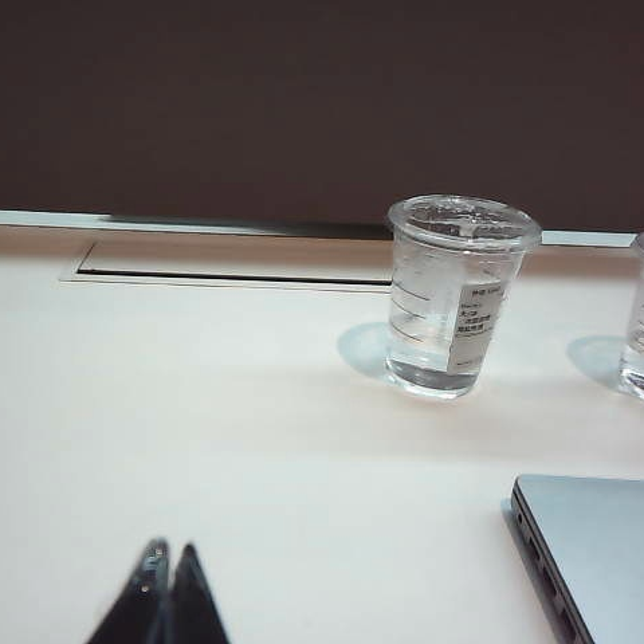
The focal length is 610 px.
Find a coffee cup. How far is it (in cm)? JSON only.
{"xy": [456, 302], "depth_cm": 38.8}
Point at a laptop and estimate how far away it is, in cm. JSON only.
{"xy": [591, 549], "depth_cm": 28.8}
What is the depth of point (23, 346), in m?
0.487
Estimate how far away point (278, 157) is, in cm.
68.1
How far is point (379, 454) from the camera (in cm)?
37.9
